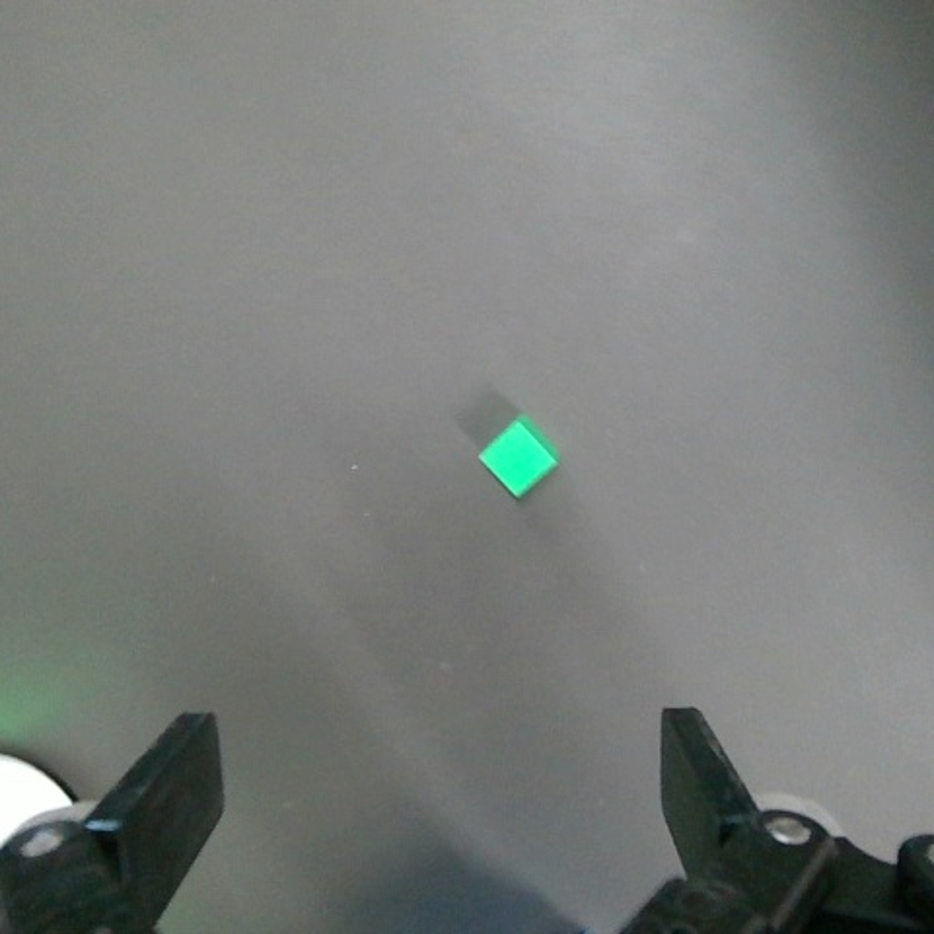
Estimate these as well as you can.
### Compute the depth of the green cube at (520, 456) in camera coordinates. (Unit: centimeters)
48 centimeters or so.

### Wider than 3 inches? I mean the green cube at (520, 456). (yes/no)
No.

